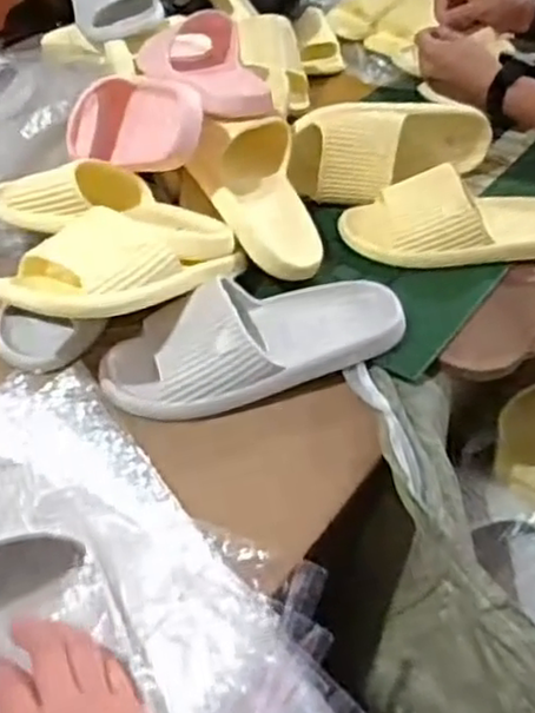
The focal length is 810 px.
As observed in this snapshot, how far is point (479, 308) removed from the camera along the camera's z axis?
2.565 feet

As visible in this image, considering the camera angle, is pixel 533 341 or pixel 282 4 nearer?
pixel 533 341

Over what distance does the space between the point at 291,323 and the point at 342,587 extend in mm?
236

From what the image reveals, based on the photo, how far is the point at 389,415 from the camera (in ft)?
2.173

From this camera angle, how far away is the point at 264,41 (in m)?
1.062

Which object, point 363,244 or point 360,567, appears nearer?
point 360,567

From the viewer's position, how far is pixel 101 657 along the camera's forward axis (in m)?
0.479

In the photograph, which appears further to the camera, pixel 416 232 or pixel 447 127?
pixel 447 127

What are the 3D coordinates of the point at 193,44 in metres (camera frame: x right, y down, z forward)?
(-0.092, -0.393, 0.979)

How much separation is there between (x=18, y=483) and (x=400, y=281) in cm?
42.9

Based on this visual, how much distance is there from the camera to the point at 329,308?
748 millimetres

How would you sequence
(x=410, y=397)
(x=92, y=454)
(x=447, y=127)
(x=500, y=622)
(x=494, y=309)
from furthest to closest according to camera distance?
(x=447, y=127) > (x=494, y=309) > (x=410, y=397) > (x=92, y=454) > (x=500, y=622)

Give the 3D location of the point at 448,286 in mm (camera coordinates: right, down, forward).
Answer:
(181, -72, 812)

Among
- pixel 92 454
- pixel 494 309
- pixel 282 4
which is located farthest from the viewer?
pixel 282 4

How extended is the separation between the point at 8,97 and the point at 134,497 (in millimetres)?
638

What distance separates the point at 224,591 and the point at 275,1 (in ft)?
3.228

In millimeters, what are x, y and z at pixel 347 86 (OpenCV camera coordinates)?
(126, -428, 1245)

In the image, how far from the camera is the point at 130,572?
545mm

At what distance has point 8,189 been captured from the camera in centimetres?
82.7

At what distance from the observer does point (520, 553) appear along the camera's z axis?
746 mm

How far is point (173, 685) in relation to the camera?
50.8cm

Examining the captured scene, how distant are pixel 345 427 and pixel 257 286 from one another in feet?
0.657

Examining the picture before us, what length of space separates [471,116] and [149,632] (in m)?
0.698
